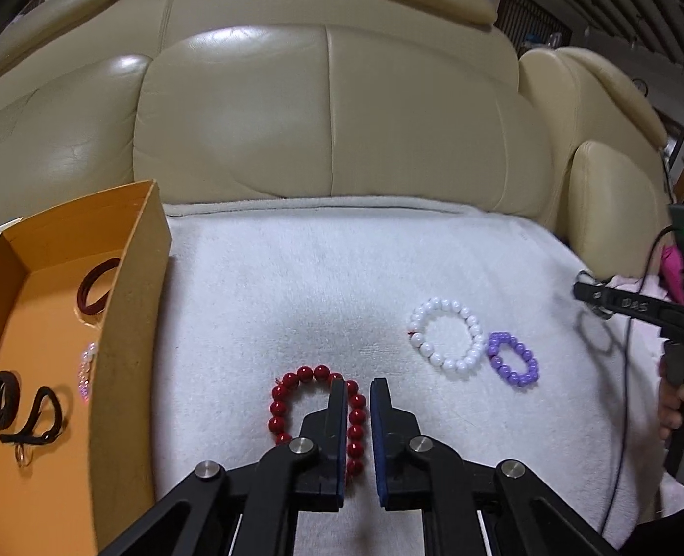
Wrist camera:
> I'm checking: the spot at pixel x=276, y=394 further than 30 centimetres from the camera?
No.
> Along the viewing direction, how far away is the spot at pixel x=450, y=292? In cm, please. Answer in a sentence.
The spot at pixel x=450, y=292 has a depth from the camera of 24.6 centimetres.
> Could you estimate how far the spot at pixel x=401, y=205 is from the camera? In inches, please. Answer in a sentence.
Along the camera's viewing axis, the spot at pixel x=401, y=205 is 14.0 inches out.
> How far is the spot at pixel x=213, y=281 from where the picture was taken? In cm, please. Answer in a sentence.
The spot at pixel x=213, y=281 appears at a camera distance of 21.6 centimetres.
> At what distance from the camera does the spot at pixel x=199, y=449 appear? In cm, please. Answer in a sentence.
Measured from the camera, the spot at pixel x=199, y=449 is 12.6 centimetres away.
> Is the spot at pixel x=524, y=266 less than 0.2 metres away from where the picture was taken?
No.
